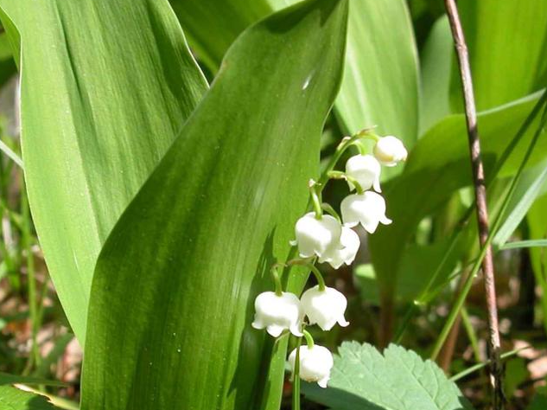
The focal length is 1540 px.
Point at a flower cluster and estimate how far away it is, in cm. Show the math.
Location: (329, 252)
Endpoints: (289, 366), (376, 136)
Size in pixels = √((376 - 289)² + (366 - 136)²) = 246 px
Real size ≈ 5.7 cm
Distance from the camera = focal length · real size / size in pixels = 1540 · 5.7 / 246 = 35.7 cm
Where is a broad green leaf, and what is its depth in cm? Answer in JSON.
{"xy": [201, 300], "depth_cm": 34.9}
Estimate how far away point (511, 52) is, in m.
0.563
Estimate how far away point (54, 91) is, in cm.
38.3
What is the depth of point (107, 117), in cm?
38.8
